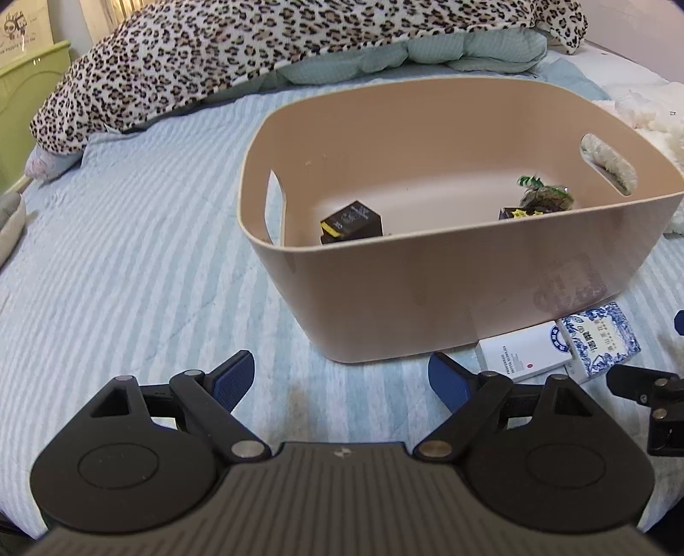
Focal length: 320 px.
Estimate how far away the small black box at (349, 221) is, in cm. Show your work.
True size ≈ 4.7 cm
Endpoints: (320, 225), (380, 217)
Apparent size = √((380 − 320)² + (225 − 217)²) = 61 px
Depth = focal length × true size ÷ apparent size = 320 × 4.7 ÷ 61 = 24.7 cm
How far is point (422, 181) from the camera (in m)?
0.30
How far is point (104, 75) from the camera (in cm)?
48.4
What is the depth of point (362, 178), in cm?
29.3
